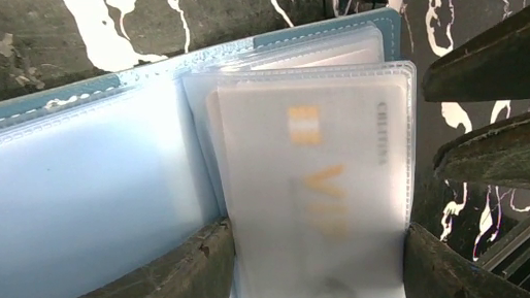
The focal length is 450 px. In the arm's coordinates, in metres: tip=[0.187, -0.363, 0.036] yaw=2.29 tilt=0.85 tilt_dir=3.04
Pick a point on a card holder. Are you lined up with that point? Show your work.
Card holder: pixel (311, 126)
Where the gripper would land if lowered straight down: (316, 230)
Error right in the picture ≈ -0.010 m
Error up in the picture ≈ 0.039 m
Picture right, in the arm's axes = (cos(yaw), sin(yaw)) = (cos(2.29), sin(2.29)) = (-0.659, 0.752)
Picture up, in the arm's axes = (-sin(yaw), cos(yaw)) = (-0.752, -0.659)
Move = error right * picture right + error up * picture up = -0.010 * (-0.659, 0.752) + 0.039 * (-0.752, -0.659) = (-0.023, -0.033) m
Goal = tip + move = (0.187, -0.363) + (-0.023, -0.033) = (0.164, -0.396) m
Length of the move = sqrt((-0.023)^2 + (-0.033)^2) = 0.040 m
Lined up (within 0.02 m)? 0.040 >= 0.02, so no
